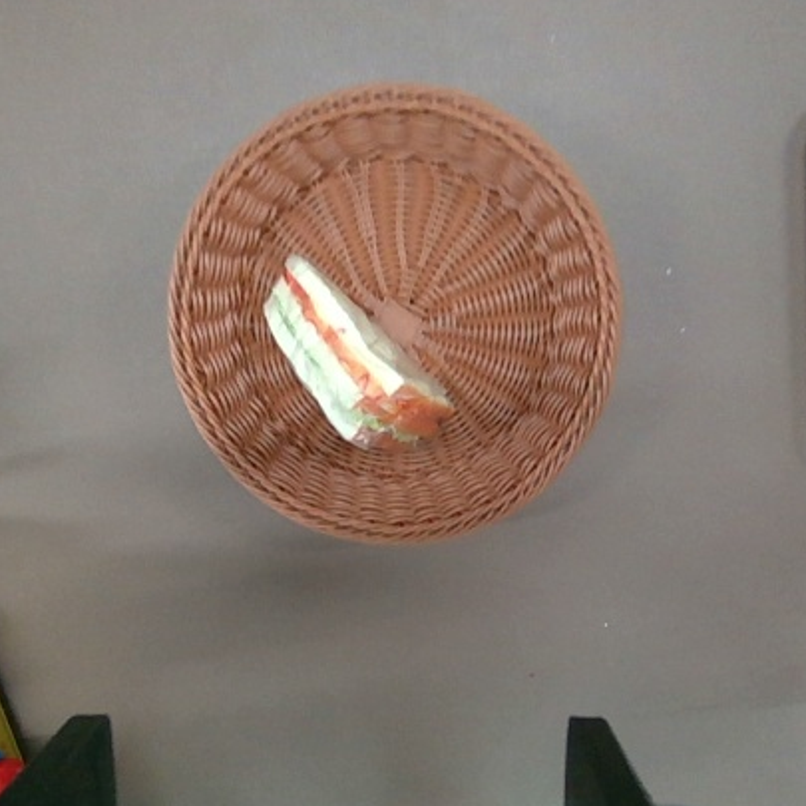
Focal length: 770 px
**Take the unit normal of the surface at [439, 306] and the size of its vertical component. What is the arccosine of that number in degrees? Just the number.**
3

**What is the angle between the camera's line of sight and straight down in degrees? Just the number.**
10

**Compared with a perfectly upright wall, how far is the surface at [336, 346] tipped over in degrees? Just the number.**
40

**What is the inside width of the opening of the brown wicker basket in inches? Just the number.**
10.7

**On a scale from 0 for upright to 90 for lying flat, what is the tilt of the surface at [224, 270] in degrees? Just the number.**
35

